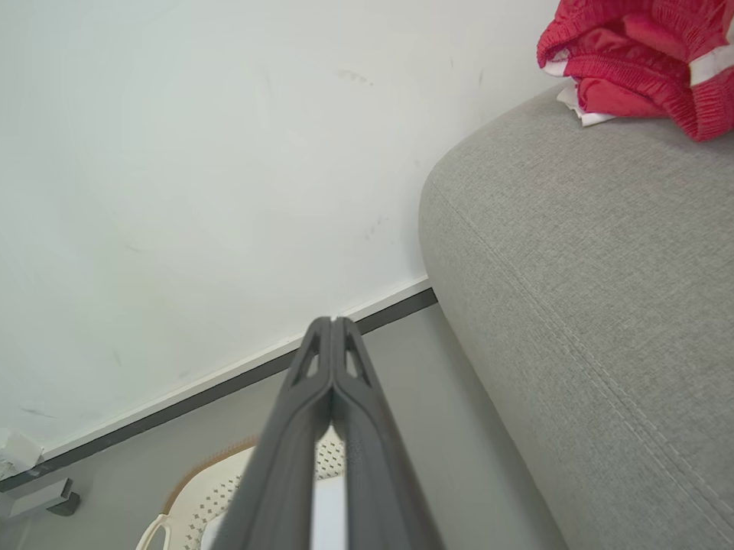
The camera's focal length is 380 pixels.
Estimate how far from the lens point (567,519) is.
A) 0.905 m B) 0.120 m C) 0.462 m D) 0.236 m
D
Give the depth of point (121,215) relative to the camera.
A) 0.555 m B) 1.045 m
A
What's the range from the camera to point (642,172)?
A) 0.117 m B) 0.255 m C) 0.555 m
B
